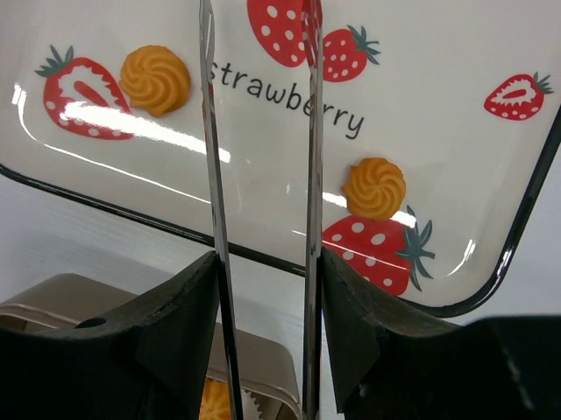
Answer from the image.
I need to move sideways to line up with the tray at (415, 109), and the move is 9.4 cm right.
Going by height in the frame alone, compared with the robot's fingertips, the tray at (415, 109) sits higher.
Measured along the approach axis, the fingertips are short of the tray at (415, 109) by 11.6 cm.
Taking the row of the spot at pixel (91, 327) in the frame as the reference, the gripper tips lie above it.
